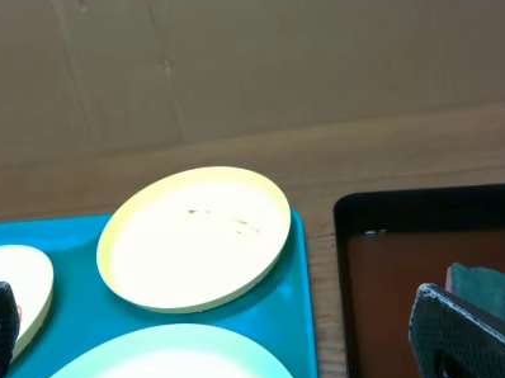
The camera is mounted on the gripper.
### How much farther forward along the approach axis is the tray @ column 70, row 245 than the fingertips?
30.0 centimeters.

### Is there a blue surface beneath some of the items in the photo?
Yes, some of the items rest on a blue surface.

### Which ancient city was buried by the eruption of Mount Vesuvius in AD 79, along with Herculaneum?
Pompeii

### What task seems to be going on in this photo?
Handling or clearing dishes

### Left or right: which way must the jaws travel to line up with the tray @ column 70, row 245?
Left.

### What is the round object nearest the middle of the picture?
It is a pale yellow plate with a few small reddish-brown marks on it.

